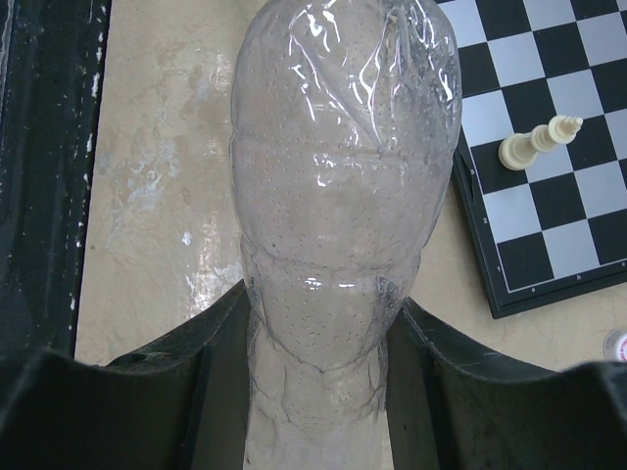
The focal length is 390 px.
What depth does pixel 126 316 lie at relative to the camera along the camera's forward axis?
0.891 ft

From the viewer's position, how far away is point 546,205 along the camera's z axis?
273 millimetres

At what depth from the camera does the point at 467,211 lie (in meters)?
0.269

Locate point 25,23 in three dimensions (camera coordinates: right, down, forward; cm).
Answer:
(-21.2, -15.6, 27.4)

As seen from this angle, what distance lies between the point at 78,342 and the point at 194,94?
196mm

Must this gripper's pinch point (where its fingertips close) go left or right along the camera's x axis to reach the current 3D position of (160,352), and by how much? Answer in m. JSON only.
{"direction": "left", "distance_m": 0.031}

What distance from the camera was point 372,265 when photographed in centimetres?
8.5

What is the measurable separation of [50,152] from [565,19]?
38.7 centimetres

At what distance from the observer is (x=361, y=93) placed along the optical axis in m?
0.076

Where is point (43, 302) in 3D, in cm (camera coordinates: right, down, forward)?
(-19.3, 4.2, 26.5)

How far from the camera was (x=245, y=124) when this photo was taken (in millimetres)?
84

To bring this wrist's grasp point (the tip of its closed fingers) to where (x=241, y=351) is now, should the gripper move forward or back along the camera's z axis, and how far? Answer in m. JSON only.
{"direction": "back", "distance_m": 0.040}

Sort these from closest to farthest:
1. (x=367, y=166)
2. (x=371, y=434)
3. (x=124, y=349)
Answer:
(x=367, y=166), (x=371, y=434), (x=124, y=349)

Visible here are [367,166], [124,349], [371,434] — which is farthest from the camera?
[124,349]

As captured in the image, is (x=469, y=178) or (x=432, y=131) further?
(x=469, y=178)

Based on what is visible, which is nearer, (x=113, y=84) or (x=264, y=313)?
(x=264, y=313)

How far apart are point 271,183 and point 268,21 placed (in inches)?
1.31

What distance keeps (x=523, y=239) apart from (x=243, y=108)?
0.811 ft

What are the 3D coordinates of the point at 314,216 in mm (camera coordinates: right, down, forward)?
(-1, -5, 81)

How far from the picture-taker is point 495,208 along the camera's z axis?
0.887 feet

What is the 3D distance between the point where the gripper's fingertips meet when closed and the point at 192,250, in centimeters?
15.7

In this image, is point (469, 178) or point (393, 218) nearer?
point (393, 218)

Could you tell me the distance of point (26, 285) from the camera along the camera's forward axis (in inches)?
10.40

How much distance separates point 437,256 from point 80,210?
0.852ft

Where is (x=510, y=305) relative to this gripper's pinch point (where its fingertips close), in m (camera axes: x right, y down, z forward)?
(0.133, 0.027, 0.117)

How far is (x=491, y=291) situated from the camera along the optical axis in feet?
0.878

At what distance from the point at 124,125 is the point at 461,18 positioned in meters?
0.258
